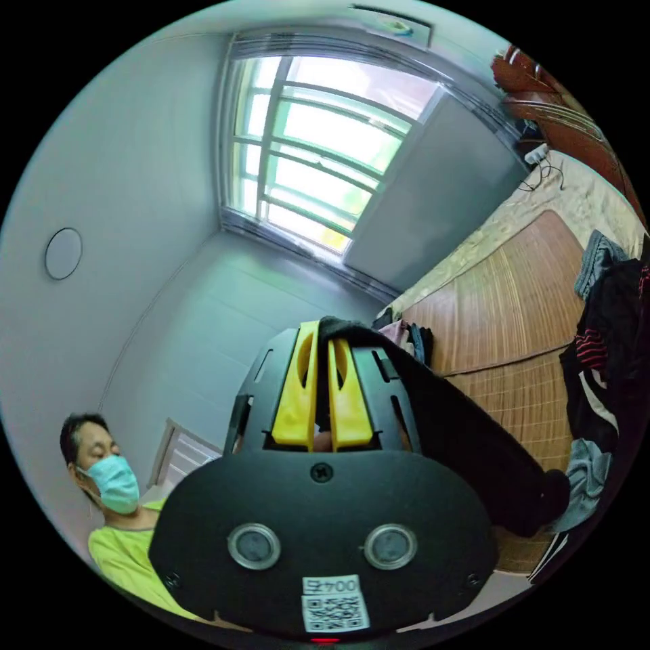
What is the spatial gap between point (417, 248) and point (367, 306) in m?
1.023

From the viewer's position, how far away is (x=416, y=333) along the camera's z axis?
0.879 metres

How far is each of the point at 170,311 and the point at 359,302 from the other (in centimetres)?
239.5

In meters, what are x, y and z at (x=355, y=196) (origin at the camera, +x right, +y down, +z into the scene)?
(0.306, -1.360, 1.632)

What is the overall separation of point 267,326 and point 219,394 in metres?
0.896

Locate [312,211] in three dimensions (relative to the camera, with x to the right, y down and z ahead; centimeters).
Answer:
(-14.6, -137.2, 194.7)

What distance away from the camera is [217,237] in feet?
7.527

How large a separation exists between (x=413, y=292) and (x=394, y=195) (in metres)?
0.915

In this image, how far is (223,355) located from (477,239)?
7.618ft

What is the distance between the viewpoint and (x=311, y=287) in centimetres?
237.5

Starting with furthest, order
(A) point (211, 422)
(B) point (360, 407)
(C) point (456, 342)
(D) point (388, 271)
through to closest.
1. (D) point (388, 271)
2. (A) point (211, 422)
3. (C) point (456, 342)
4. (B) point (360, 407)

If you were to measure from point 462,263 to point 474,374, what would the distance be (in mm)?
677

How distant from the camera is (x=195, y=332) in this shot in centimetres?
179.9

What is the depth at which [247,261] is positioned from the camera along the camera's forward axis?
2274 millimetres

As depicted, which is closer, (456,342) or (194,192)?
(456,342)

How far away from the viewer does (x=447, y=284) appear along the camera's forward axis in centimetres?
97.3

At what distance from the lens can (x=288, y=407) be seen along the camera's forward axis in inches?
2.70

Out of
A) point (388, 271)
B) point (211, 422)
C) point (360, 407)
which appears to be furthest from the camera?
point (388, 271)

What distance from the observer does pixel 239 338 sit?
1911 millimetres

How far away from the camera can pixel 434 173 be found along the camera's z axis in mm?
1058

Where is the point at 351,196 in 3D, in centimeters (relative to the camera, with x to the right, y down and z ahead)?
(27.4, -136.9, 164.5)

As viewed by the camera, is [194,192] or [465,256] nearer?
[465,256]

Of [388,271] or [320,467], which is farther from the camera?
[388,271]
